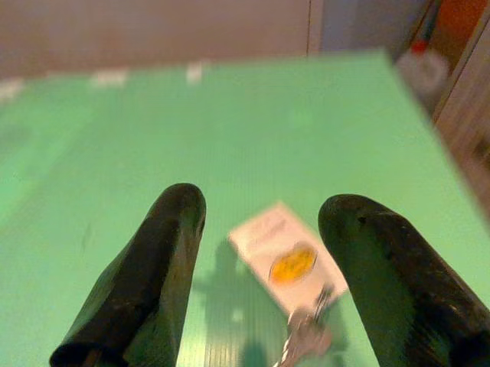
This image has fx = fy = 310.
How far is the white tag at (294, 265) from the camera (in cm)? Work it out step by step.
Actual size ≈ 6.9 cm
Edges: (255, 217), (318, 295)
Size in the image = √((318 - 255)² + (295 - 217)²) = 100 px
Distance from the camera = focal length · actual size / size in the image = 310 · 6.9 / 100 = 21.4 cm
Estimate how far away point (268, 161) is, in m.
0.278
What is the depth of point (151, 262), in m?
0.061
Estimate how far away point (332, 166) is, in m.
0.270
